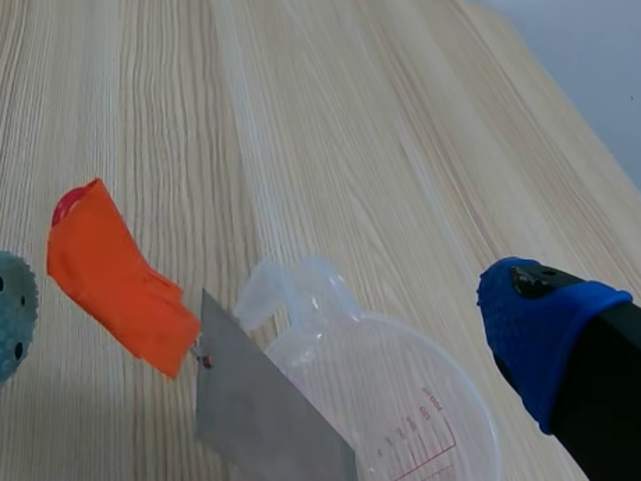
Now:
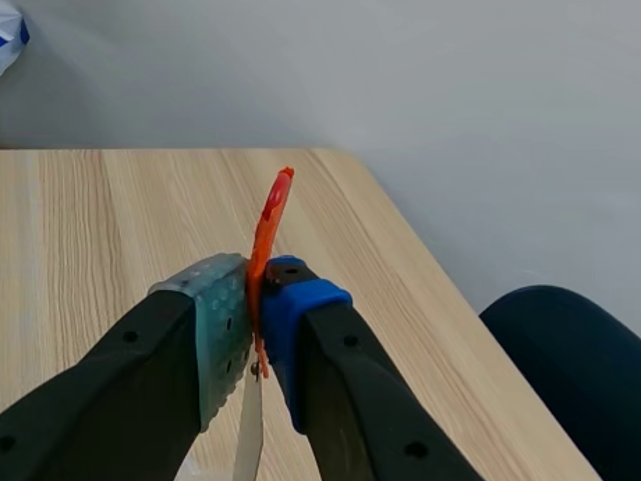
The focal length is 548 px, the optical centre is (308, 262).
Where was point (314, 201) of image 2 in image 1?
[456, 49]
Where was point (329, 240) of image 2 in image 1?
[476, 95]
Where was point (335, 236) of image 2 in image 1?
[483, 92]
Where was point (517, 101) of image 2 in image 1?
out of view
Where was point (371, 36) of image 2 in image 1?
out of view
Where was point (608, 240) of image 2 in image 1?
out of view
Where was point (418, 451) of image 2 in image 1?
on the gripper
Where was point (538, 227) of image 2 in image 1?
out of view
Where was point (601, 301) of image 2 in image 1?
out of view
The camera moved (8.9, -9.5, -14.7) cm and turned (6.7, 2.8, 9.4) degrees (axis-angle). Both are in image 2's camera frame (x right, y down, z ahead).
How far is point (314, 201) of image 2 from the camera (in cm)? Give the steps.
Same point in image 1: (456, 49)
Lens distortion: small
With the camera's turn undone = (456, 49) rotated by (-6.7, -2.8, -9.4) degrees = (393, 104)
Disparity in y = 104 − 201 = -97 px
Pixels from centre = 104 − 262 = -158 px
Depth = (focal length × move down − pixels from centre × move ahead) / disparity = (548 × (-9.5) − (-158) × (-14.7)) / (-97) = (-5206 − 2322.6) / (-97) = -7528.6 / (-97) = 77.6 cm
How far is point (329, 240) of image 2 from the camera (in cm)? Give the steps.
Same point in image 1: (476, 95)
Lens distortion: small
With the camera's turn undone = (476, 95) rotated by (-6.7, -2.8, -9.4) degrees = (420, 143)
Disparity in y = 143 − 240 = -97 px
Pixels from centre = 143 − 262 = -119 px
Depth = (focal length × move down − pixels from centre × move ahead) / disparity = (548 × (-9.5) − (-119) × (-14.7)) / (-97) = (-5206 − 1749.3) / (-97) = -6955.3 / (-97) = 71.7 cm
